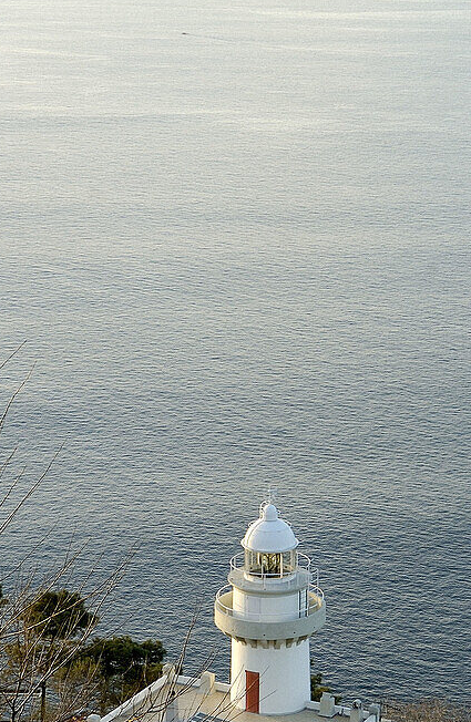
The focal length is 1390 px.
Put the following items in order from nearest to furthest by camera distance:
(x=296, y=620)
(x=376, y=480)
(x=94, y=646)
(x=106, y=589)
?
(x=106, y=589)
(x=296, y=620)
(x=94, y=646)
(x=376, y=480)

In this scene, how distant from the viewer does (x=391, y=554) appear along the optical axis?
65.8 m

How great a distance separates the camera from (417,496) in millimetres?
70673

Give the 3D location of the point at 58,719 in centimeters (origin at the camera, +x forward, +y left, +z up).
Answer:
(1569, 200, -404)

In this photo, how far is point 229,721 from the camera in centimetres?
3603

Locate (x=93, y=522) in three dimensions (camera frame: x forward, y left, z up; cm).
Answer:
(6889, 701, -799)

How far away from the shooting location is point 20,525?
7054 centimetres

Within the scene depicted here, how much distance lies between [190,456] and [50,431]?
8.57 m

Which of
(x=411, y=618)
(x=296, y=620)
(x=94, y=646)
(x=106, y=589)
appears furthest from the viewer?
(x=411, y=618)

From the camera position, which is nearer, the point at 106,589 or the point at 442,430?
the point at 106,589

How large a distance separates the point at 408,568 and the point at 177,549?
11.0 m

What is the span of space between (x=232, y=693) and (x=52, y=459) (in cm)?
3614

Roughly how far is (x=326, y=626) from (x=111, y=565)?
35.3 feet

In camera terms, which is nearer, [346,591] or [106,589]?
[106,589]

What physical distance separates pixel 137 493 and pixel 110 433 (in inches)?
313

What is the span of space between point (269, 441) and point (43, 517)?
14.3m

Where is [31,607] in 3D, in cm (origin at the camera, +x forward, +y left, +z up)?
(1699, 248, -301)

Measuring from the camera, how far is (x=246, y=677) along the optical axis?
1477 inches

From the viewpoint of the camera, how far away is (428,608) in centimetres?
6106

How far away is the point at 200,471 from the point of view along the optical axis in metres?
74.0

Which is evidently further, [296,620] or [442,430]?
[442,430]

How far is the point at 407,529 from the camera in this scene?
67.5 metres

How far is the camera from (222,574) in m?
63.8
